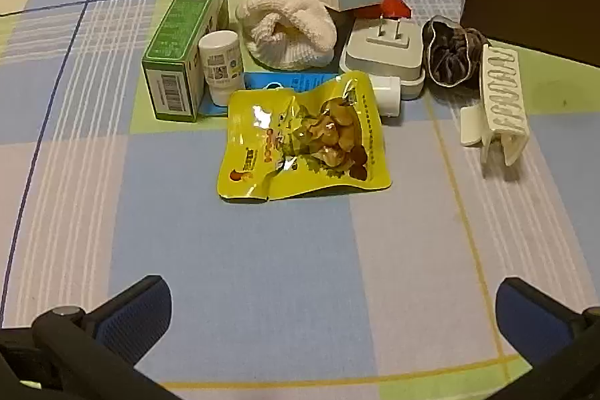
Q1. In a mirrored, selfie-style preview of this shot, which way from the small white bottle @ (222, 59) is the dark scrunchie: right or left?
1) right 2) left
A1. 2)

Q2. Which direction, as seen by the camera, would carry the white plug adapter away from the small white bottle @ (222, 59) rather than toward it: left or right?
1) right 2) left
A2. 1)

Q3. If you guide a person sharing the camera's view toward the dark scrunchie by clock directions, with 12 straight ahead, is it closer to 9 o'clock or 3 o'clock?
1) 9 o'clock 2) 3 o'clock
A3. 2)

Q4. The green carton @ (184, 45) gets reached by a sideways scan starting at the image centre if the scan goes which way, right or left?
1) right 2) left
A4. 2)

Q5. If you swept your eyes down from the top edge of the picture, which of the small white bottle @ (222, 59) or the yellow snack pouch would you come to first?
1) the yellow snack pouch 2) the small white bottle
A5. 2)

